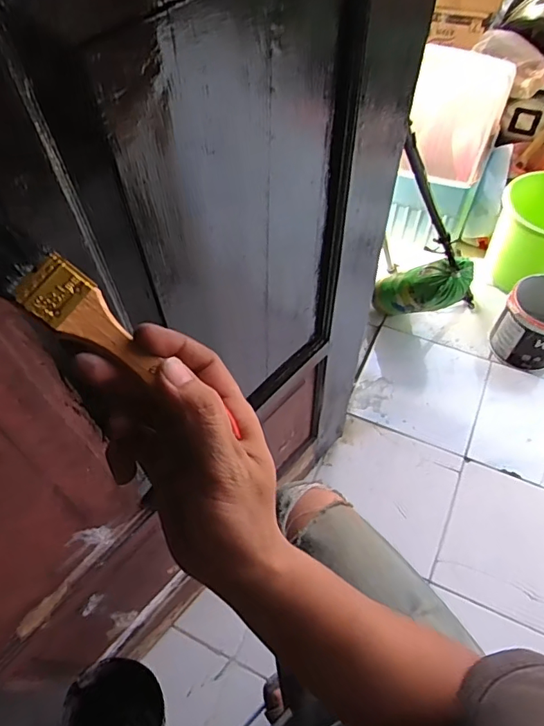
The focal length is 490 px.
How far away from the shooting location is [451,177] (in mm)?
1340

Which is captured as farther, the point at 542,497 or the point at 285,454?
the point at 542,497

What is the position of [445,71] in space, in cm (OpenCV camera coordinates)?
(42.0, -70.4, 121.5)

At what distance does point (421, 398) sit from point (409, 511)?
0.285m

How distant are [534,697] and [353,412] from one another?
912mm

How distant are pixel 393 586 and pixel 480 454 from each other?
71.5 cm

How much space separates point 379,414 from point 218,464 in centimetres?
99.7

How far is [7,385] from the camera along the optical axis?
1.038 feet

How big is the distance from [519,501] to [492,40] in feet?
4.002

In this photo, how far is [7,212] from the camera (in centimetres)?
23.6

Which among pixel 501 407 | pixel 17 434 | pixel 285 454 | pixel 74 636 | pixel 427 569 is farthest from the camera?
pixel 501 407

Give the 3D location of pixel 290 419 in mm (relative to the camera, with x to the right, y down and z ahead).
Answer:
(31, 97, 841)

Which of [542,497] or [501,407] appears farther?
[501,407]

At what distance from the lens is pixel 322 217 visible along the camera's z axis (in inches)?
20.84

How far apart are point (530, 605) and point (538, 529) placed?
15.3 centimetres

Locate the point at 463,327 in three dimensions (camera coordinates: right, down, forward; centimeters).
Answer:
(52.0, -9.4, 135.4)

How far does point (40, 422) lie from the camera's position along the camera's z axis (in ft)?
1.158

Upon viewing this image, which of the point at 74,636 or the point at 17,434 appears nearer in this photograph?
the point at 17,434

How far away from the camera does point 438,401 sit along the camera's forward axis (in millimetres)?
1219

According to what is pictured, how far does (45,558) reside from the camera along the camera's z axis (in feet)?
1.537

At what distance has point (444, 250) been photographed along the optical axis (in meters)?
1.062

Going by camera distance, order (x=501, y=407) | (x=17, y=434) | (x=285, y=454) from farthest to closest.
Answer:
(x=501, y=407), (x=285, y=454), (x=17, y=434)

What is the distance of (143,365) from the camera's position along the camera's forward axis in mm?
241
